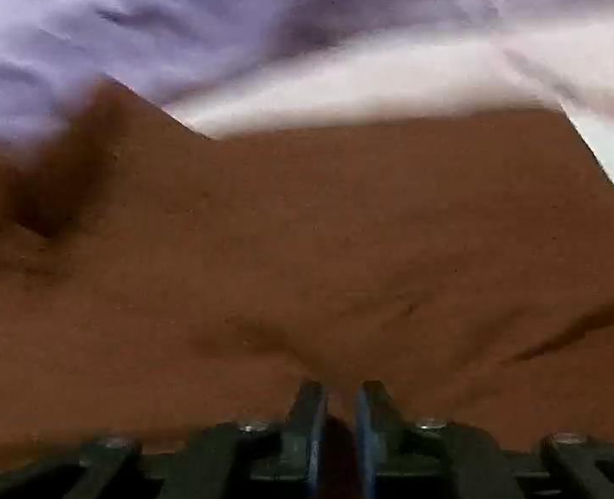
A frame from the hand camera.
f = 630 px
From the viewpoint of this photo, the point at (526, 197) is 215 mm away.
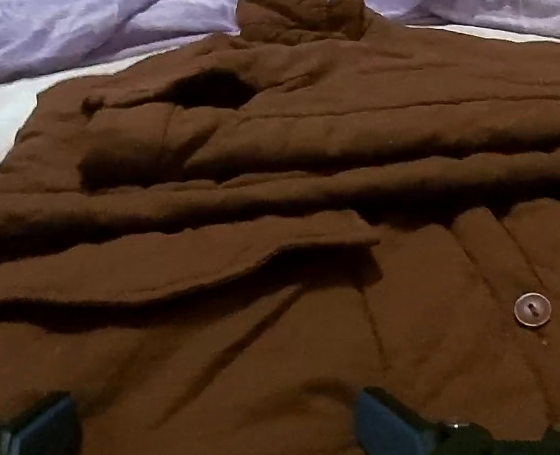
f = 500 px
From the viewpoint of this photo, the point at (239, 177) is 218 mm away.
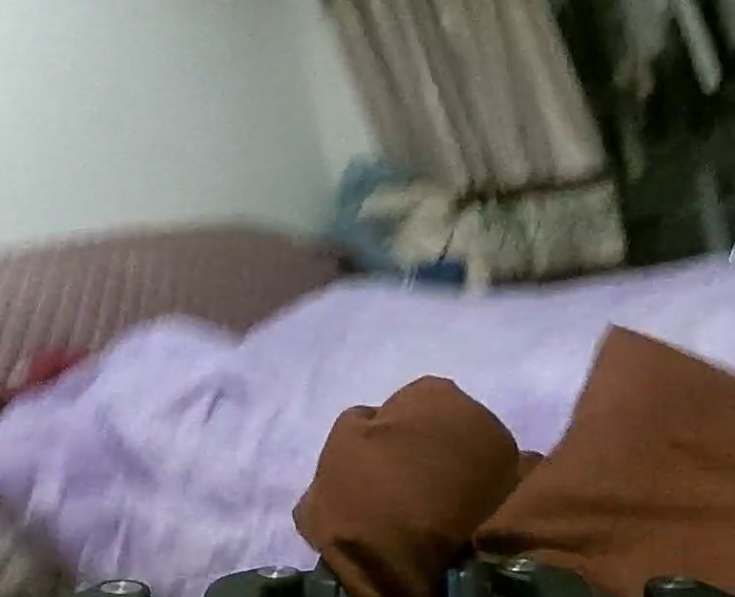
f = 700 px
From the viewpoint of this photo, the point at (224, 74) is 2369 mm away.
